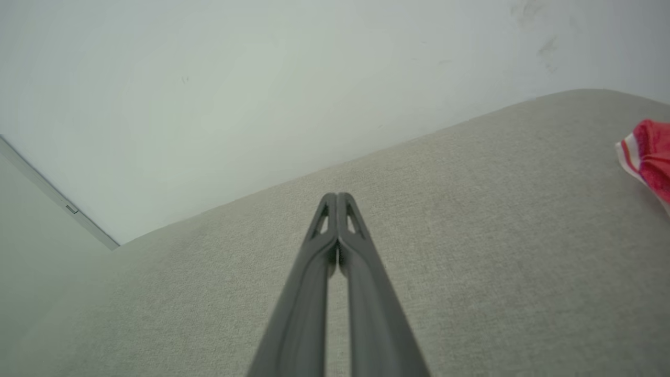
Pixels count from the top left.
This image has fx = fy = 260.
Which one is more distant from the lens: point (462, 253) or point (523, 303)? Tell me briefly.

Probably point (462, 253).

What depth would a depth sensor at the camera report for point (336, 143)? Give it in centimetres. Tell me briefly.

It's 63.9 centimetres away.

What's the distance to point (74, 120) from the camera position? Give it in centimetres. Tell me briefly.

About 67.1 centimetres from the camera.

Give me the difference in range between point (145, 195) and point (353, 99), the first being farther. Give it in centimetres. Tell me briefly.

Roughly 20.7 centimetres farther from the camera.

